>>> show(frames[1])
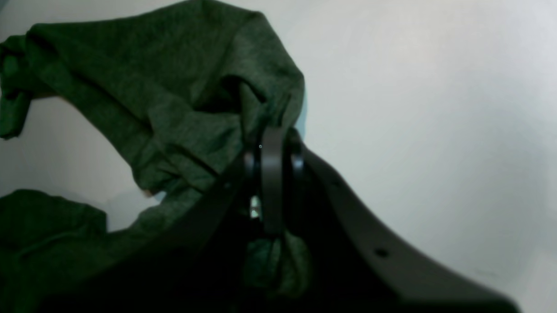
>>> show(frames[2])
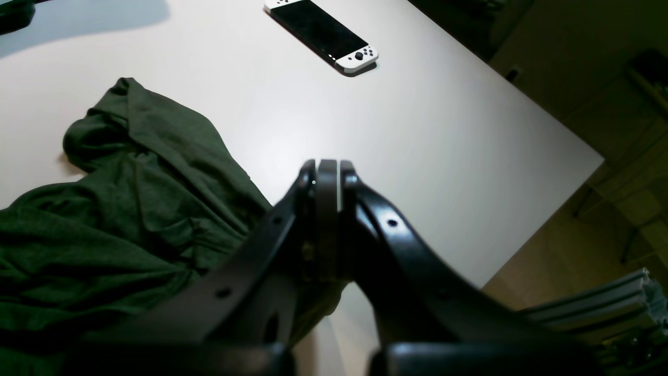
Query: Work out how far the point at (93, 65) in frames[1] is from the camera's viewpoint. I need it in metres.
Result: 0.186 m
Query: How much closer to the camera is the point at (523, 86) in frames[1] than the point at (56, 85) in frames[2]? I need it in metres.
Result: 0.248 m
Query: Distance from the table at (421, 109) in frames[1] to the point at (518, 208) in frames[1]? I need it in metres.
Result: 0.053 m
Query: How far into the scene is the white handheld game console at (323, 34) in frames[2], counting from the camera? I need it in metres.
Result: 0.522 m
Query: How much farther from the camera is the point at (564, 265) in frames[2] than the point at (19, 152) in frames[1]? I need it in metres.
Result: 0.933 m
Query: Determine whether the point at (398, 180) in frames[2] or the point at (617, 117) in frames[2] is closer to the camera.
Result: The point at (398, 180) in frames[2]
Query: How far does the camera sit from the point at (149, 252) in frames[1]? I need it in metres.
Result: 0.056 m
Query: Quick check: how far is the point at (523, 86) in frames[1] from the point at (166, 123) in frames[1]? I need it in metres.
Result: 0.175 m
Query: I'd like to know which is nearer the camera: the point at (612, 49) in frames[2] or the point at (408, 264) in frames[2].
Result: The point at (408, 264) in frames[2]
